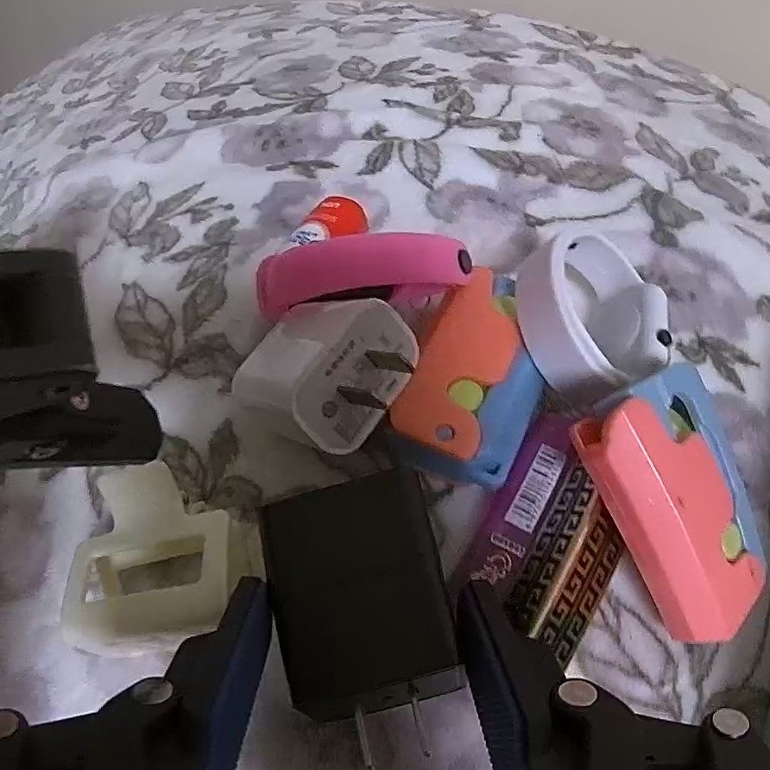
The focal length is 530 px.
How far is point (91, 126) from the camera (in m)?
0.328
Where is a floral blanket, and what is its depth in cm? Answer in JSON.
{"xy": [164, 153], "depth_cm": 26.5}
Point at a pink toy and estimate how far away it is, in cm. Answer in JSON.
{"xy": [389, 266], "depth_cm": 14.2}
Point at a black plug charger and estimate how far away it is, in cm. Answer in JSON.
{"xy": [356, 582], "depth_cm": 11.2}
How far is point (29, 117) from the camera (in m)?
0.387
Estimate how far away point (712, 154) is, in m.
0.219
